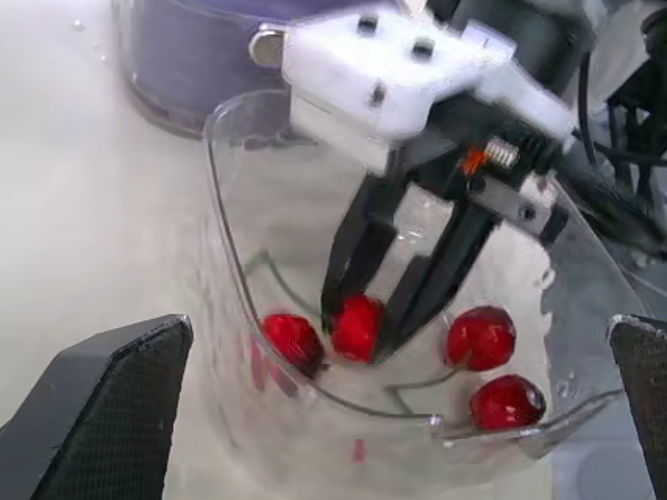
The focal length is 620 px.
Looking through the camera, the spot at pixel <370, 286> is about 266 mm away.
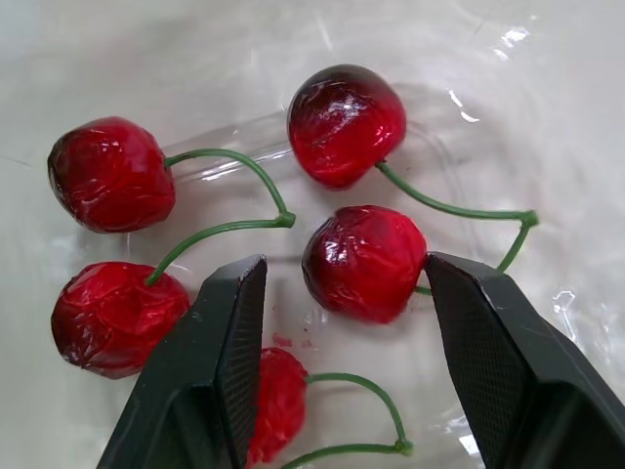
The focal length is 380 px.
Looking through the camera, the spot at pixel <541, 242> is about 110 mm away.
